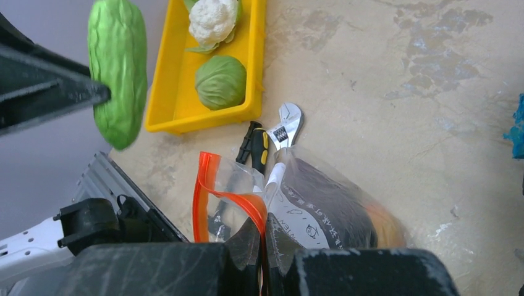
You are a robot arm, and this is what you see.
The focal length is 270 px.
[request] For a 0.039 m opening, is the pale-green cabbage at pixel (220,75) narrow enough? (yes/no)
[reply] no
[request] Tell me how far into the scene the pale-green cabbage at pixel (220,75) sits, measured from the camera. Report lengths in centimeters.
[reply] 44.9
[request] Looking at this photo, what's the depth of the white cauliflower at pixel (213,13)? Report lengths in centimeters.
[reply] 52.2
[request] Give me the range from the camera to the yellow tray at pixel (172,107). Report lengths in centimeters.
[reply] 58.9
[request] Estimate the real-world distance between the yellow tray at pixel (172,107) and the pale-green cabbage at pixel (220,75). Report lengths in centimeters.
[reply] 19.4
